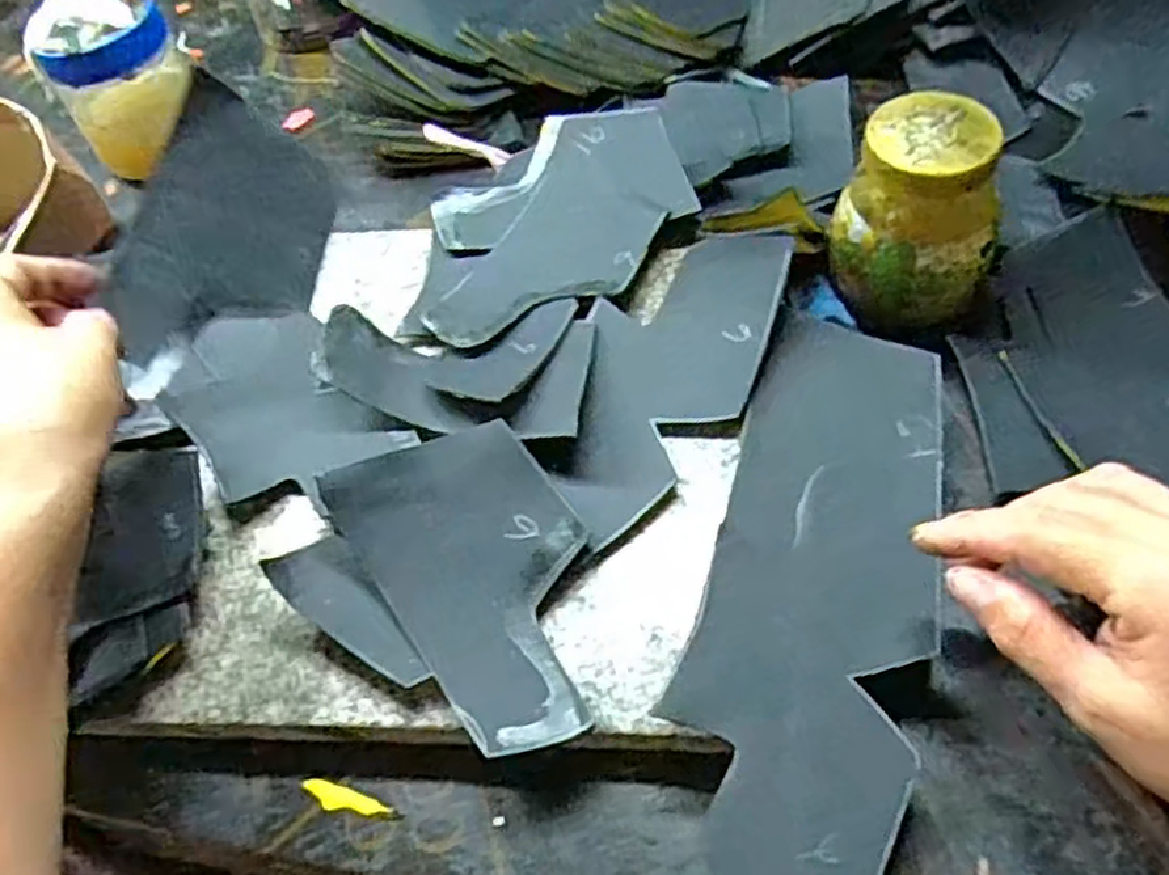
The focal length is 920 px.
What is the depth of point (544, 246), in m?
0.459
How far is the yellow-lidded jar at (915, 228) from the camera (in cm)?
41.0
